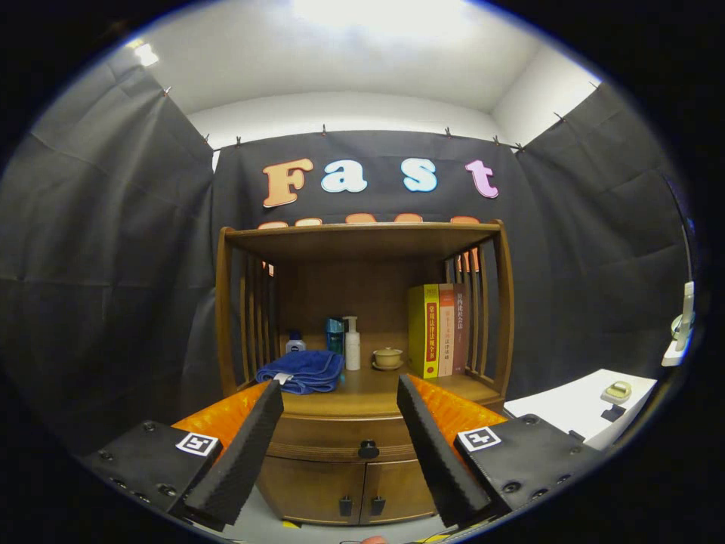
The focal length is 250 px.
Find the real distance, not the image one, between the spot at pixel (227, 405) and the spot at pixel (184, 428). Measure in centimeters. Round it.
3 centimeters
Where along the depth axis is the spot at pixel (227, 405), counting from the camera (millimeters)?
I'd estimate 94 millimeters.
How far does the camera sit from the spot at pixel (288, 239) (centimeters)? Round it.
About 49 centimeters from the camera.
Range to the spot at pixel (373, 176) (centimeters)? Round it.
It's roughly 128 centimeters from the lens.
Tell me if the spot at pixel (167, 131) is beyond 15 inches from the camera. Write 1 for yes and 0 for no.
1
